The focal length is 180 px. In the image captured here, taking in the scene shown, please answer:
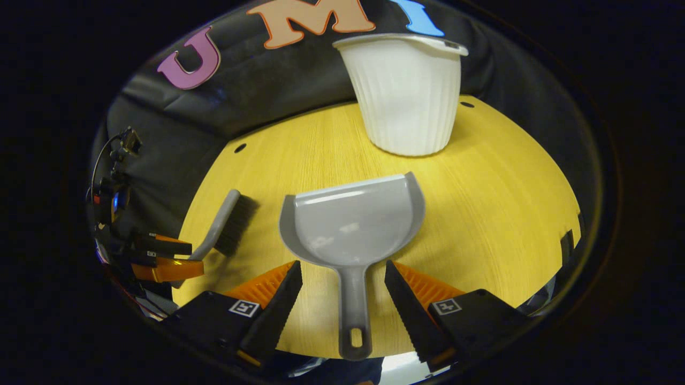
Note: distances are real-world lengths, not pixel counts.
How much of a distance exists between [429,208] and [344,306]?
0.609 feet

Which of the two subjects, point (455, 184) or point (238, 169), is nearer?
point (455, 184)

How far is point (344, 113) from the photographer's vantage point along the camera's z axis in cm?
47.7

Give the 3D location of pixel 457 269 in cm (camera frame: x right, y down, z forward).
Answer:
(14.4, 10.4, 16.2)

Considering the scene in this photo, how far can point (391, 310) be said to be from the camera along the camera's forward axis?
15.2cm

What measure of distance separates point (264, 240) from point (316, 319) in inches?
6.41

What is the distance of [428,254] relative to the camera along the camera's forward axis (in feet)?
0.612

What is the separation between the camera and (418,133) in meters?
0.242

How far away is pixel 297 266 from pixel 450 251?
184mm

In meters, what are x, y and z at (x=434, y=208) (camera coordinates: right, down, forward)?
(0.133, 0.020, 0.224)

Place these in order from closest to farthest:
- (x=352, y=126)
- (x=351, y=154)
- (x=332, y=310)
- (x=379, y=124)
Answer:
(x=332, y=310) → (x=379, y=124) → (x=351, y=154) → (x=352, y=126)

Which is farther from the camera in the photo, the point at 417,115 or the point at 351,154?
the point at 351,154

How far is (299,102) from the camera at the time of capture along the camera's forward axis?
19.68 inches

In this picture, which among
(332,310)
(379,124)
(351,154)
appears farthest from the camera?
(351,154)

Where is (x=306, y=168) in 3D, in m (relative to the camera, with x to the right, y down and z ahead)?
(-0.074, -0.065, 0.339)

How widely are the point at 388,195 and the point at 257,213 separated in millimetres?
237

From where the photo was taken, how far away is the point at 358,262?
0.201 metres

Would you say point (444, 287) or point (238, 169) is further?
point (238, 169)

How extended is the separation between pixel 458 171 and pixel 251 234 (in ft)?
1.278

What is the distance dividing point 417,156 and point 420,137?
55 mm

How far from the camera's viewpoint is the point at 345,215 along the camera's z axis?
249mm

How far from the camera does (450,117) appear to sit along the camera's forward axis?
0.704ft

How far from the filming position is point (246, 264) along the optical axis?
0.753 ft
